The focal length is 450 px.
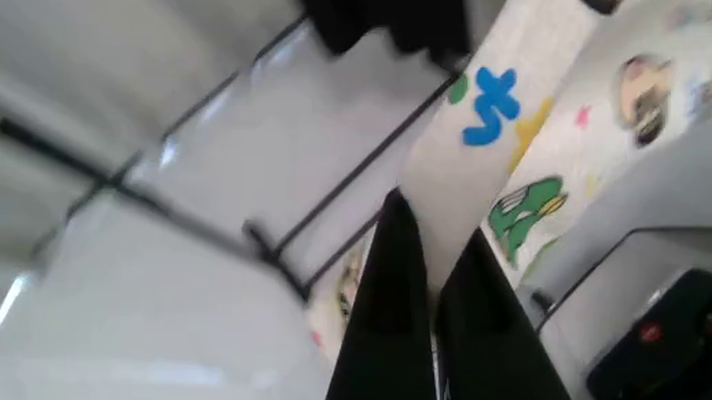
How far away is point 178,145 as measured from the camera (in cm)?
149.9

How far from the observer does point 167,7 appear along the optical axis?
1277mm

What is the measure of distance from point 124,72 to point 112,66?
3.6 centimetres

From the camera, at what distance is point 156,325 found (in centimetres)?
125.6

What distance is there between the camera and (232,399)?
1.100 metres

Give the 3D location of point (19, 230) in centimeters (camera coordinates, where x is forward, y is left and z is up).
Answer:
(143.5, 104.3, -9.5)

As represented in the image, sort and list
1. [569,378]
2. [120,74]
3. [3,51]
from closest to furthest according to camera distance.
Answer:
1. [569,378]
2. [3,51]
3. [120,74]

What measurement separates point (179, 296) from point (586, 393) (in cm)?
104.9

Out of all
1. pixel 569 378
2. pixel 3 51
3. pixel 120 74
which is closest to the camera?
pixel 569 378

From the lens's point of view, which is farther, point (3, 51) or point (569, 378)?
point (3, 51)

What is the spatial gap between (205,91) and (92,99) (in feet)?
1.088

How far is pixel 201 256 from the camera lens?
130.2cm

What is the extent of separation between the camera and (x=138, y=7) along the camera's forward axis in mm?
1241

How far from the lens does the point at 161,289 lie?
1.299 m

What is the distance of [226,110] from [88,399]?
0.923m

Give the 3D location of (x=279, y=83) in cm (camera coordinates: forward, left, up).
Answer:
(147.0, 24.3, 37.9)

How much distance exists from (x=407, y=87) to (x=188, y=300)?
0.867 metres

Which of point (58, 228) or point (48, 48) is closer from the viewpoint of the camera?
point (48, 48)

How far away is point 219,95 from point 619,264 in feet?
4.201

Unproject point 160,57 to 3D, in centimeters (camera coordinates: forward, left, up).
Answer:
(137.0, 58.3, 42.8)

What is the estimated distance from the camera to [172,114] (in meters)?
1.495

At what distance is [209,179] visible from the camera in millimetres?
1406
